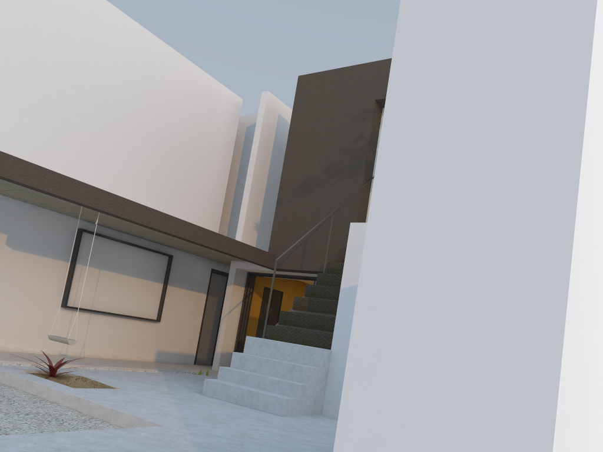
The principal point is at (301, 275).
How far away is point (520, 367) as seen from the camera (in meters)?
1.09

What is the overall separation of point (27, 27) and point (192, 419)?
6525 mm

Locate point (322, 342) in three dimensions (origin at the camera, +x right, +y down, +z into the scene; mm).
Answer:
(258, 815, 6251)

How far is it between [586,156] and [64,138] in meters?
8.37

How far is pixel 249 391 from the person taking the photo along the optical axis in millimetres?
5547

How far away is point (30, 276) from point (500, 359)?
8043 mm

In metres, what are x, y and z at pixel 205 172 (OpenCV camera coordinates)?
(-1.96, -2.08, 10.58)

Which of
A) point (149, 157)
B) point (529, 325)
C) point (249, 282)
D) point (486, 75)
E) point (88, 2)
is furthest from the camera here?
point (249, 282)

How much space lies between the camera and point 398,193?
1325 mm

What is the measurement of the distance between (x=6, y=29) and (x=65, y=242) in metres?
3.09

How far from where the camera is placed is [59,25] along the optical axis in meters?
7.91

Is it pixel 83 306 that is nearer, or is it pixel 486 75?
pixel 486 75

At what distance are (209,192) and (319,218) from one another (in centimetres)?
286

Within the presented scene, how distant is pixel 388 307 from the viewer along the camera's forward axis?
1.28 m

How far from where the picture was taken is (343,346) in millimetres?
5886

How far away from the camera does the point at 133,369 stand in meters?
8.12

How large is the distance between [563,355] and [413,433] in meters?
0.37

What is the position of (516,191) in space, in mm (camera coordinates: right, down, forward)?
(481, -187, 1163)

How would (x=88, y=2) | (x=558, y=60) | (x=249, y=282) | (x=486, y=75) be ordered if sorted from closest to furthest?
(x=558, y=60) → (x=486, y=75) → (x=88, y=2) → (x=249, y=282)

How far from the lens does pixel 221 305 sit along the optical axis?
11.3 m

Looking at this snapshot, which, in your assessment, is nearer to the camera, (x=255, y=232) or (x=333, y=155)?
(x=333, y=155)

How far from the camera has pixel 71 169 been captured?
8.21 m

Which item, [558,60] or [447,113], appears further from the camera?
[447,113]
